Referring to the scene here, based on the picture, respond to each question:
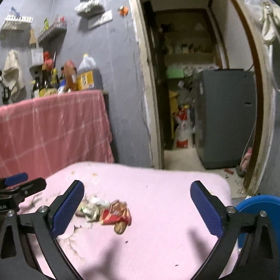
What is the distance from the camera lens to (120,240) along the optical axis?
144 millimetres

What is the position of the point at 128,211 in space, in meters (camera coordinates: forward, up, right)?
(0.183, -0.110, -0.017)

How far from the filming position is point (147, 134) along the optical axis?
0.73 metres

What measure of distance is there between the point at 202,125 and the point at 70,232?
116.7cm

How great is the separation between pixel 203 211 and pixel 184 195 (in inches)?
5.99

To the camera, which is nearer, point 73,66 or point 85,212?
point 85,212

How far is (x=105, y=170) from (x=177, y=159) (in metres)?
1.15

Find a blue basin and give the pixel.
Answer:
[277,215]

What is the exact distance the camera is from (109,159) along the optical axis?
2.219 ft

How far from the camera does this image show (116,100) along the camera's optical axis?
2.309 ft

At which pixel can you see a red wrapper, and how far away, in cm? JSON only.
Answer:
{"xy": [115, 214], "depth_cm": 16.2}

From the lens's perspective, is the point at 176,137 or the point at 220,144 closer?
the point at 220,144

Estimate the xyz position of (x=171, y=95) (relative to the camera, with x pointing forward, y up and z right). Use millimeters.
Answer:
(1474, 531, 379)

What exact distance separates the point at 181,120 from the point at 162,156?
0.84 meters

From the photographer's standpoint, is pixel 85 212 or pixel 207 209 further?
pixel 85 212

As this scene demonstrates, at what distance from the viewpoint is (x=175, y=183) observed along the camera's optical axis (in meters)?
0.26

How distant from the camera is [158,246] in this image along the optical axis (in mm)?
129

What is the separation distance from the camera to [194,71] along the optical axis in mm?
1512

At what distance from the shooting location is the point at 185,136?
5.073 ft
